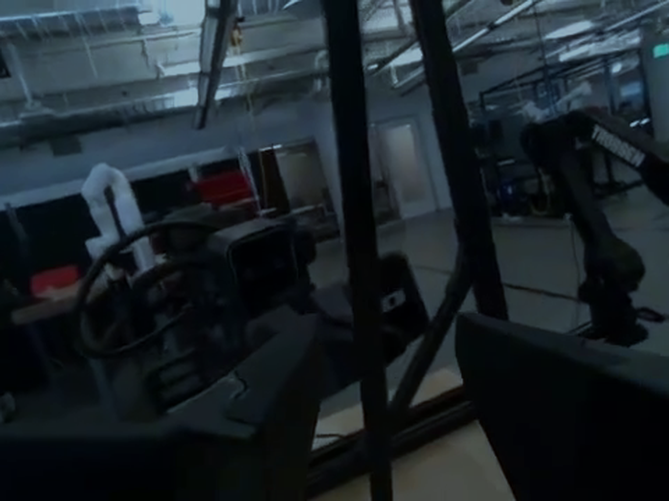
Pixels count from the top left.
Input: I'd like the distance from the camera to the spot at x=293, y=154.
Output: About 4.67 m
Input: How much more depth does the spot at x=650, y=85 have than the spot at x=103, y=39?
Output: About 0.58 m
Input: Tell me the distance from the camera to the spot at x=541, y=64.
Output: About 4.76 m
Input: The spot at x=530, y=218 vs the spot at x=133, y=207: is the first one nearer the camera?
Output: No
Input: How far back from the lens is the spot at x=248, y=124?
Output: About 4.66 m
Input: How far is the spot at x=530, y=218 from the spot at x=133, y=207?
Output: About 4.43 m
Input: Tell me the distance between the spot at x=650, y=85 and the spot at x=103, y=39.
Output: About 5.20 m
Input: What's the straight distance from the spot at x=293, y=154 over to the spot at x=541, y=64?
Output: About 2.84 m
